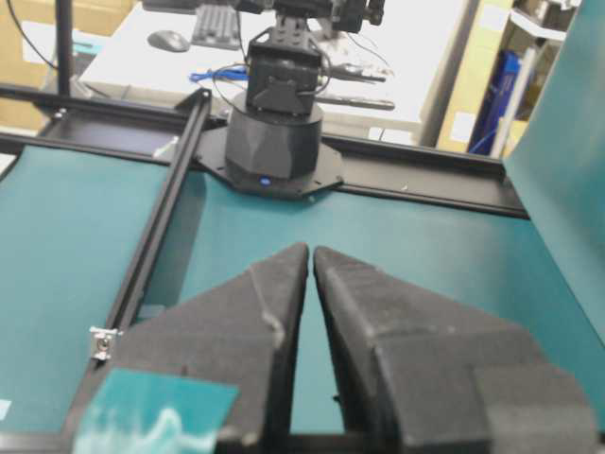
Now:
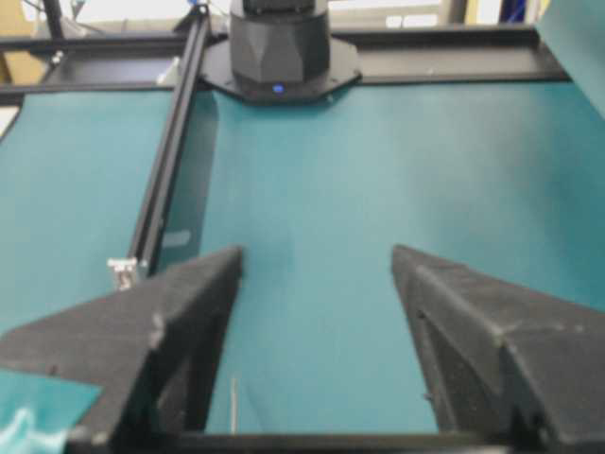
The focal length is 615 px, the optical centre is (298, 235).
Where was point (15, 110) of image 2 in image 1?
[13, 158]
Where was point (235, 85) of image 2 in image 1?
[226, 171]
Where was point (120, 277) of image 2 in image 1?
[98, 344]
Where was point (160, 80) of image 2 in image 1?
[156, 154]
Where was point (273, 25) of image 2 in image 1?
[271, 123]
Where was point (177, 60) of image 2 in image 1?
[176, 138]
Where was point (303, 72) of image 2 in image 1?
[291, 170]
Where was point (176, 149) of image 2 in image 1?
[164, 225]
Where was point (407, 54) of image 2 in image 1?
[387, 168]
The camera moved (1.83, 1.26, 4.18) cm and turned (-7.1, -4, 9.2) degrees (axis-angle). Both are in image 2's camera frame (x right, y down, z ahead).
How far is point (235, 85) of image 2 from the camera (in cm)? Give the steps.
Match in image 1: (226, 171)
Lens distortion: small
Without the rotation = (226, 171) rotated by (7.1, 4, -9.2) degrees = (253, 103)
Shift in x = 253 - 235 = 18 px
Pixels from centre = 253 - 298 = -45 px
Depth = (focal length × move right - pixels from centre × move ahead) / shift = (615 × 1.83 - (-45) × 4.18) / 18 = (1125.45 - (-188.1)) / 18 = 1313.55 / 18 = 73.0 cm
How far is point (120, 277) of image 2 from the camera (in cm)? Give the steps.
Match in image 1: (98, 344)
Lens distortion: small
Without the rotation = (98, 344) rotated by (7.1, 4, -9.2) degrees = (160, 292)
Shift in x = 160 - 120 = 40 px
Pixels from centre = 160 - 298 = -138 px
Depth = (focal length × move right - pixels from centre × move ahead) / shift = (615 × 1.83 - (-138) × 4.18) / 40 = (1125.45 - (-576.84)) / 40 = 1702.29 / 40 = 42.6 cm
